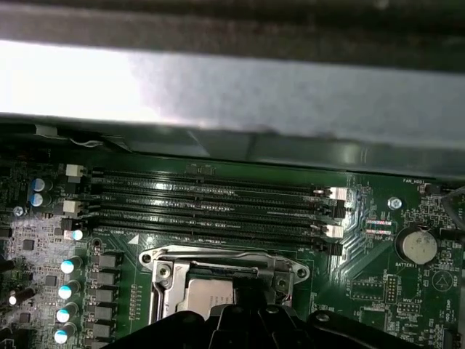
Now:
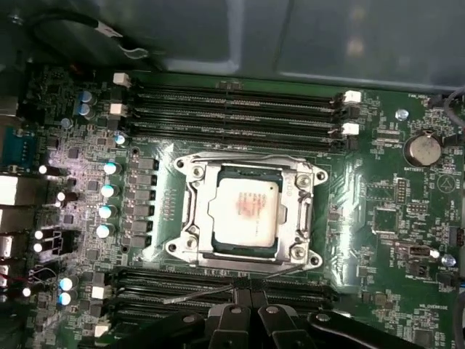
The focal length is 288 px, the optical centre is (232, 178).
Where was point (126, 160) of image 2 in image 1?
[87, 252]
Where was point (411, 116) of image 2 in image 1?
[405, 205]
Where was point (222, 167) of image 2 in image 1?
[192, 265]
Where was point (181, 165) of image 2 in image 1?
[147, 259]
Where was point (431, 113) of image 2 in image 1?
[428, 200]
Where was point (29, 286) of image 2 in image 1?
out of view
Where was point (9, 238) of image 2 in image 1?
out of view
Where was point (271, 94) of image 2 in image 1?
[247, 181]
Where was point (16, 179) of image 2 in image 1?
out of view
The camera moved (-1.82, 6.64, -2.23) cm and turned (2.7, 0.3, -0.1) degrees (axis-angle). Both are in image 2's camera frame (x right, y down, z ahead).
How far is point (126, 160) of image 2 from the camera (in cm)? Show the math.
In image 1: (87, 252)
Lens distortion: small
Without the rotation = (87, 252) rotated by (-2.7, -0.3, 0.1) degrees = (83, 267)
Shift in y = 267 - 160 = 107 px
Pixels from centre = 267 - 178 = 89 px
Depth = (focal length * move down - pixels from centre * move ahead) / shift = (288 * 6.64 - 89 * (-2.23)) / 107 = (1912.32 - (-198.47)) / 107 = 2110.79 / 107 = 19.7 cm
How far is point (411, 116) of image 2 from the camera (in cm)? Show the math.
In image 1: (405, 205)
Lens distortion: small
Without the rotation = (405, 205) rotated by (-2.7, -0.3, 0.1) degrees = (404, 219)
Shift in y = 219 - 116 = 103 px
Pixels from centre = 219 - 178 = 41 px
Depth = (focal length * move down - pixels from centre * move ahead) / shift = (288 * 6.64 - 41 * (-2.23)) / 103 = (1912.32 - (-91.43)) / 103 = 2003.75 / 103 = 19.5 cm
